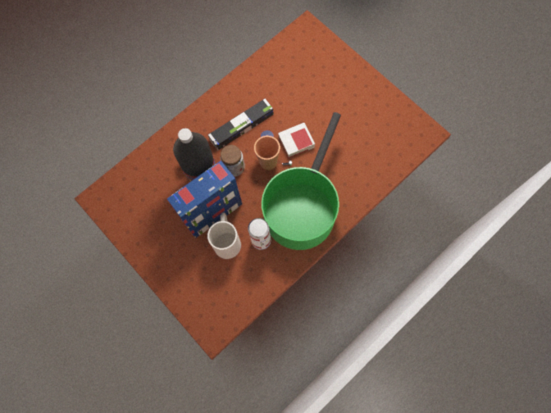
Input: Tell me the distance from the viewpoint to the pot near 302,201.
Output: approx. 1.46 meters
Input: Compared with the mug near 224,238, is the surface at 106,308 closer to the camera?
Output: nope
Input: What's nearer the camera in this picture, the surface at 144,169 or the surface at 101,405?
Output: the surface at 144,169
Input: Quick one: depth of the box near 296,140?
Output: approx. 1.49 meters
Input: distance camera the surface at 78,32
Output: approx. 2.39 meters
